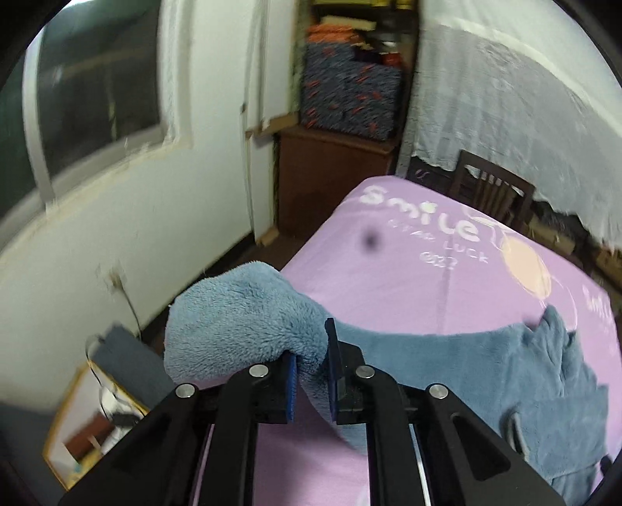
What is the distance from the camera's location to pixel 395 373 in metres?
0.196

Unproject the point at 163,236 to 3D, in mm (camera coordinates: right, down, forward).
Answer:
(-614, -120, 849)

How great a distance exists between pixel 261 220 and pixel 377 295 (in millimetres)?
1246

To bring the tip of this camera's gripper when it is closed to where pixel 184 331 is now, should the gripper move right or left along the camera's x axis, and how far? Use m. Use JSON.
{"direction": "left", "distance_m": 0.060}

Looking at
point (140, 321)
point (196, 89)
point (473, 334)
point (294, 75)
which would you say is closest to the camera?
point (473, 334)

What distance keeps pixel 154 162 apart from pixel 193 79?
372mm

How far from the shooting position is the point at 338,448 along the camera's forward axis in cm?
14.9

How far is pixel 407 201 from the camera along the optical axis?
0.443m

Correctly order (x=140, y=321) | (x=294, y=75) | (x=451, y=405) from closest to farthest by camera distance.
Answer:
(x=451, y=405), (x=140, y=321), (x=294, y=75)

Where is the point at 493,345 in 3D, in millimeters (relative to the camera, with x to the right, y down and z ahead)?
(212, 93, 209)

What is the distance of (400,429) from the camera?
50 mm

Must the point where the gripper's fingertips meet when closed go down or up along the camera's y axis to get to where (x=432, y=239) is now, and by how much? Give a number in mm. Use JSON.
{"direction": "up", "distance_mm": 78}

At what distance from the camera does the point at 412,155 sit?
0.926 meters

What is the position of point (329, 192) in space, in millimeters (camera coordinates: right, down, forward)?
(94, -383, 1211)

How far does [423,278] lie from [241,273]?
0.262m

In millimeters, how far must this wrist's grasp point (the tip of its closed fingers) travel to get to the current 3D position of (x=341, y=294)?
144

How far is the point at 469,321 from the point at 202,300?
0.298m

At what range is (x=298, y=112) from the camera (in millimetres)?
1194

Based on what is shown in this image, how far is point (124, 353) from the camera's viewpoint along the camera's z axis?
432 mm

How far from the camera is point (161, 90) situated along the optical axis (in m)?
0.613

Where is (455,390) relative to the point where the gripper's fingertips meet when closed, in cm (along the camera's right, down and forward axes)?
(14.0, 8.8, 4.9)

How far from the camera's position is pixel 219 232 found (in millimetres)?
1145

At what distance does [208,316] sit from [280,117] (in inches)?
50.19

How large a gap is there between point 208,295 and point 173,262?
100.8cm

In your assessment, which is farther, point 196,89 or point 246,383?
point 196,89

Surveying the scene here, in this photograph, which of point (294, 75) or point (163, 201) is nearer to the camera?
point (163, 201)

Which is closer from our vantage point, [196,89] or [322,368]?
[322,368]
